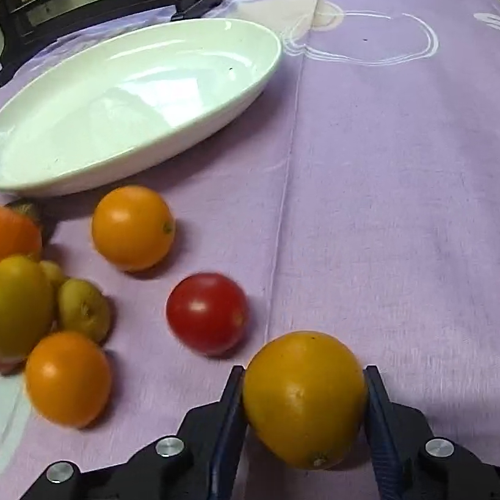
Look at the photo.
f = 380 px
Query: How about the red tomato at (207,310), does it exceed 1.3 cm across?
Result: yes
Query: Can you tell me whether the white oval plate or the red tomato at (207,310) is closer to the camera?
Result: the red tomato
